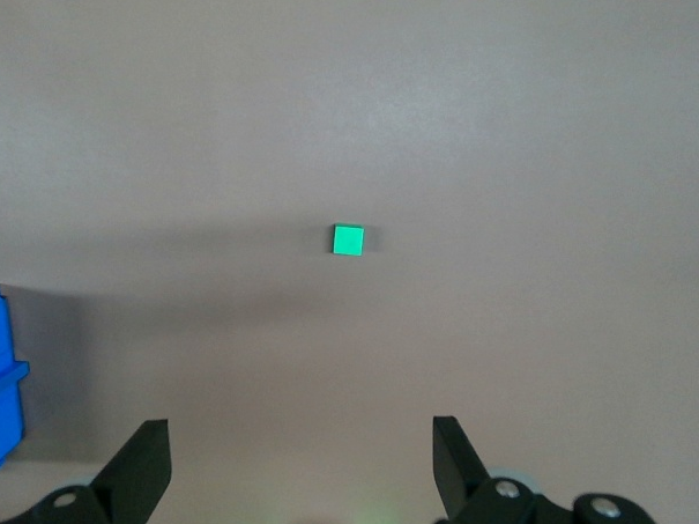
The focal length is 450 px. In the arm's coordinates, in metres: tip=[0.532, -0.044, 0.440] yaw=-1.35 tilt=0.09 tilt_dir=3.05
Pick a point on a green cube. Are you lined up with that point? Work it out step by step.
Green cube: pixel (348, 235)
Spot straight below the gripper: (330, 240)
Error right in the picture ≈ 0.024 m
Error up in the picture ≈ 0.011 m
Picture right, in the arm's axes = (cos(yaw), sin(yaw)) = (cos(-1.35), sin(-1.35)) = (0.219, -0.976)
Picture up, in the arm's axes = (-sin(yaw), cos(yaw)) = (0.976, 0.219)
Move = error right × picture right + error up × picture up = 0.024 × (0.219, -0.976) + 0.011 × (0.976, 0.219) = (0.016, -0.021) m
Goal = tip + move = (0.532, -0.044) + (0.016, -0.021) = (0.548, -0.065) m
Distance to move = √(0.016² + (-0.021)²) = 0.026 m
Lined up (within 0.02 m)? 0.026 ≥ 0.02, so no
